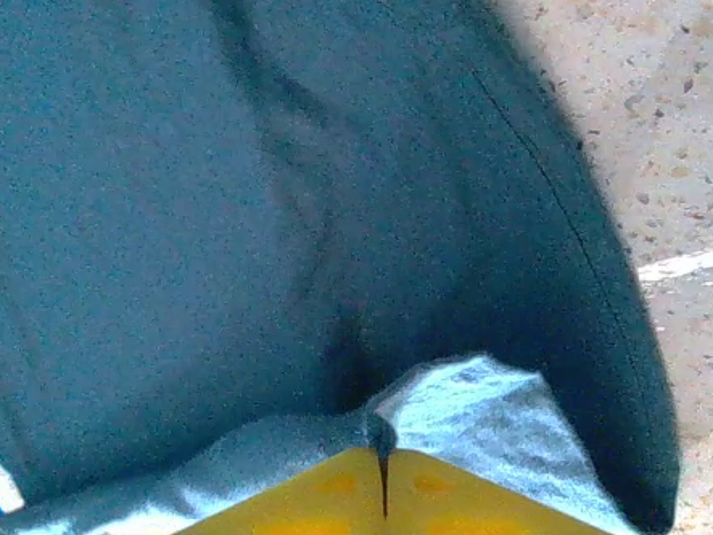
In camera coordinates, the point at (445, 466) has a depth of 8.4 cm.
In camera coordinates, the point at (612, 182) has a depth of 15.9 cm.
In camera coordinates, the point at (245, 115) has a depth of 20.7 cm.
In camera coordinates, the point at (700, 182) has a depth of 14.7 cm.
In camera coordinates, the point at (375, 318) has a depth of 22.3 cm.
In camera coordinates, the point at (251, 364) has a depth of 27.5 cm.
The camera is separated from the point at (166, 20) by 20.7 cm.
